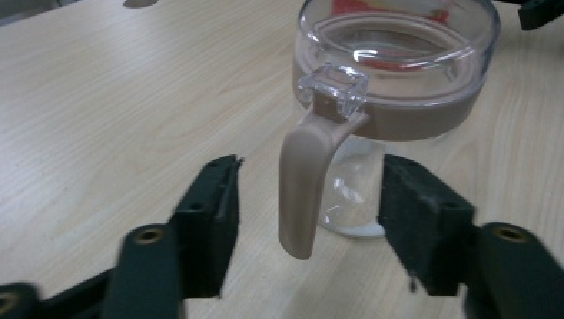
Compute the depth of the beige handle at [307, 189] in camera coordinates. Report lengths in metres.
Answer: 0.110 metres
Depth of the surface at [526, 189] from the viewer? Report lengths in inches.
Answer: 7.7 inches
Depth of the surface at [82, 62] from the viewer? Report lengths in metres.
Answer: 0.321 metres
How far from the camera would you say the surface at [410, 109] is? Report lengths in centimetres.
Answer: 9.6 centimetres
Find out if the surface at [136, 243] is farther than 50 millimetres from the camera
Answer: Yes
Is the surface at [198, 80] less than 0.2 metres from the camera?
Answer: No
